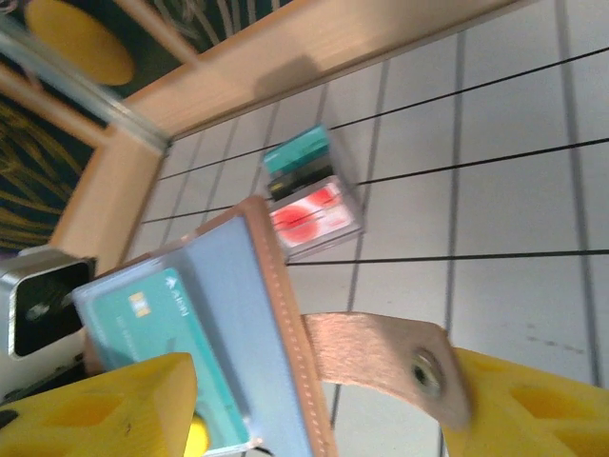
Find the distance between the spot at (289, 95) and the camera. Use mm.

630

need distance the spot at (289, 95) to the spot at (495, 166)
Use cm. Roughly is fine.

38

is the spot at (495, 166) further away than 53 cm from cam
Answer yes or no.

no

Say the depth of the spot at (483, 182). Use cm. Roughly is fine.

36

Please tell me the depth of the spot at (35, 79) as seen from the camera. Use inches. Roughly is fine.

27

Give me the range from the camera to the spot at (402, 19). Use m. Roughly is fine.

0.50

